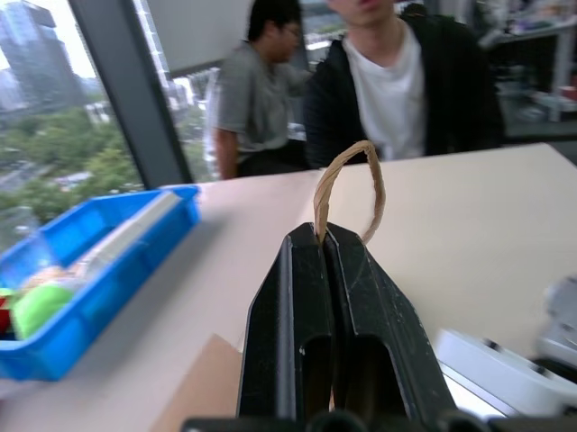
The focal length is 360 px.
Operator: What distance separates the surface at <573, 297> from the surface at <355, 255> (centimetres)?
Robot: 22.6
Operator: Estimate depth: the surface at <443, 30>. [centimetres]
Robot: 81.3
Operator: the depth at the surface at <389, 127> (centimetres)?
Robot: 86.6
Operator: Estimate the camera's range to the surface at <333, 386>. [centimetres]
Robot: 6.7
Operator: Of the two, the surface at <355, 255> and the surface at <190, 220>, which one is farther back?
Robot: surface at <190, 220>
Operator: Based on this photo, what's the distance between the surface at <333, 386> and the surface at <389, 127> (centimetres)?
Robot: 87.4
Operator: What's the depth to the surface at <480, 90> (centimetres)?
Robot: 82.1
Operator: the depth at the surface at <573, 297> (centimetres)?
Robot: 22.2
